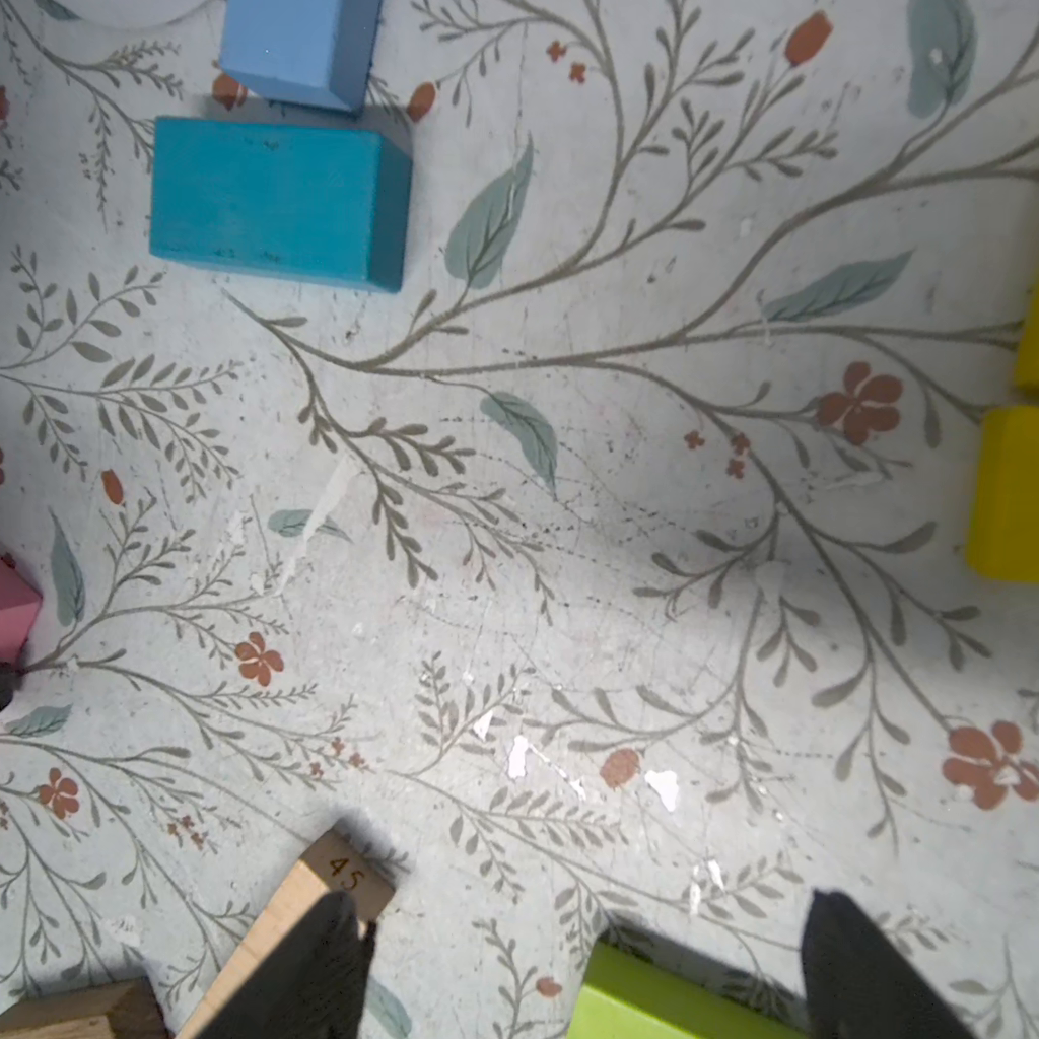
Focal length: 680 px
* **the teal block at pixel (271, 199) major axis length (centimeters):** 6.1
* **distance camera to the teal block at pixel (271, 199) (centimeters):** 15.4
